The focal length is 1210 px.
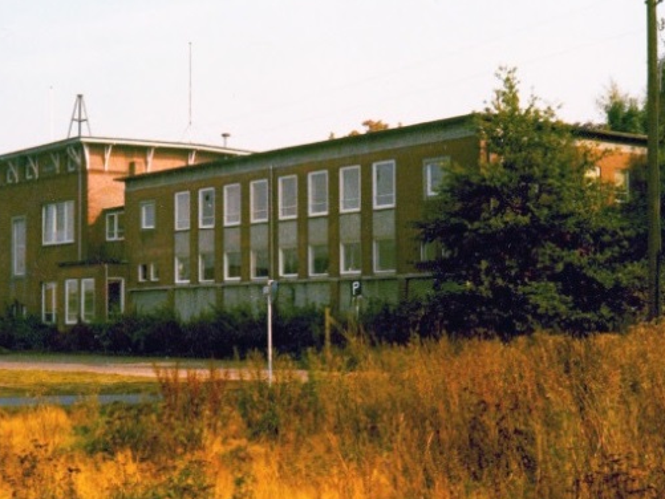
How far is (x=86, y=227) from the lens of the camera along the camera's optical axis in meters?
64.2

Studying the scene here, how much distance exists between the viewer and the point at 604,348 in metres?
12.4

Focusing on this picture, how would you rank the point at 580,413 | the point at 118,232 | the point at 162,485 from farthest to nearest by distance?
the point at 118,232 > the point at 580,413 > the point at 162,485

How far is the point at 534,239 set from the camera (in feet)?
105

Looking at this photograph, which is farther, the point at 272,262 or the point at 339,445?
the point at 272,262

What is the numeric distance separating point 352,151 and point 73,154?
20.3 m

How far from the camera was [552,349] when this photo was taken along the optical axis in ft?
42.3

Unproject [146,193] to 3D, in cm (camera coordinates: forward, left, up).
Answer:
(6101, 941, 286)

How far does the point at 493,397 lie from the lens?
1077 centimetres

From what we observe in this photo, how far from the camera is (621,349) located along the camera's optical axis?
12.1 m

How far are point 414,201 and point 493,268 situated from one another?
1514 centimetres

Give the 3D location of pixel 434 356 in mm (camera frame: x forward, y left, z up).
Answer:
(13587, -1137, -1190)

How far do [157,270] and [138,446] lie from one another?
49.1 m

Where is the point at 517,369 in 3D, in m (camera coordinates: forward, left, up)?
(11.66, -1.76, -1.14)

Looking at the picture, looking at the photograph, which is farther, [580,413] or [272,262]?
[272,262]

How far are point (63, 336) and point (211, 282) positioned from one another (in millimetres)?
8021

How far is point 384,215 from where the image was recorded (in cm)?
4831

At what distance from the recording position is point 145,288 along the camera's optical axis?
60.1 meters

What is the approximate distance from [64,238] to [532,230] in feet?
129

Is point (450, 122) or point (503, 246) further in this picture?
point (450, 122)

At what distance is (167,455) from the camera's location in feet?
35.5

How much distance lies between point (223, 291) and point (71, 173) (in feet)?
46.9

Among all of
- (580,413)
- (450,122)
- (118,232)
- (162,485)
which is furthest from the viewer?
(118,232)
